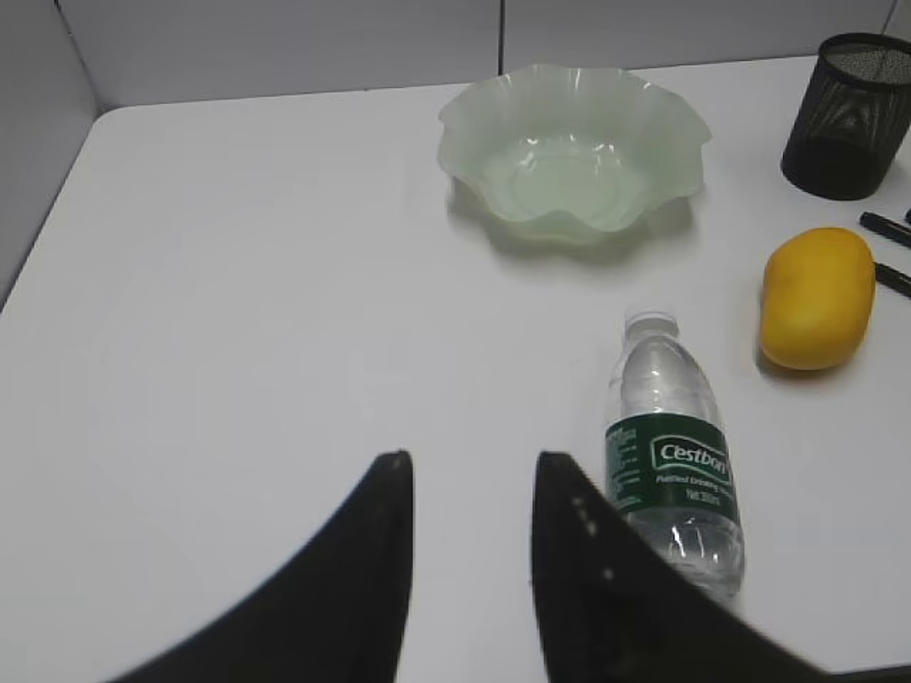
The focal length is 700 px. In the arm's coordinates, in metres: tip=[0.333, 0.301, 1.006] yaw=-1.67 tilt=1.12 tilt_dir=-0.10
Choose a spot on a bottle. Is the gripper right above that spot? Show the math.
Bottle: at (672, 456)
Spot straight below the gripper: below the image
Offset right in the image ≈ 0.104 m
Offset up in the image ≈ 0.126 m
Image right, in the arm's axes = (cos(yaw), sin(yaw)) = (cos(-1.67), sin(-1.67)) = (-0.099, -0.995)
Image up, in the arm's axes = (-sin(yaw), cos(yaw)) = (0.995, -0.099)
Move = offset right × image right + offset up × image up = 0.104 × (-0.099, -0.995) + 0.126 × (0.995, -0.099) = (0.115, -0.116) m
Goal = tip + move = (0.333, 0.301) + (0.115, -0.116) = (0.448, 0.185) m
Length of the move = √(0.115² + (-0.116)²) = 0.163 m
Lined up (within 0.02 m)? 0.163 ≥ 0.02, so no
